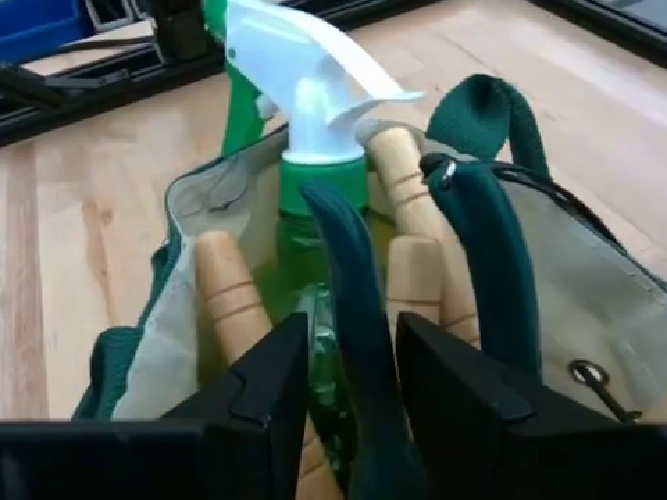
Would you say the shears at column 346, row 278 is behind the spot at pixel column 89, row 28, depth-wise, from the camera's view?
A) Yes B) No
B) No
Say which is more distant from the camera: the spot at pixel column 353, row 213 or the spot at pixel column 610, row 140.
A) the spot at pixel column 353, row 213 B) the spot at pixel column 610, row 140
B) the spot at pixel column 610, row 140
If I'm looking through this camera, how far away is the spot at pixel column 495, row 39?
A) 459 millimetres B) 254 millimetres
A) 459 millimetres
Depth to the spot at pixel column 209, row 357, please.
A) 126 millimetres B) 79 millimetres
A) 126 millimetres
